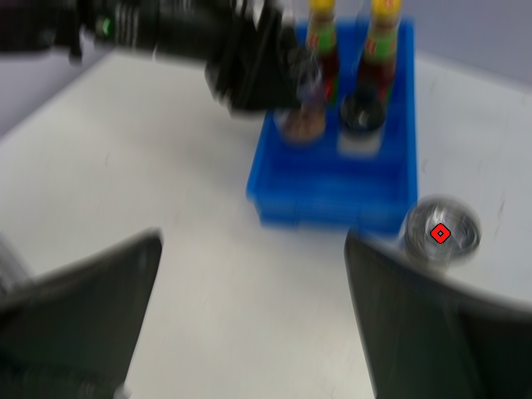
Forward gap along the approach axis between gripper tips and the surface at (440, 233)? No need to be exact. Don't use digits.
eighty-two millimetres
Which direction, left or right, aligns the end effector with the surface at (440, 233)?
right
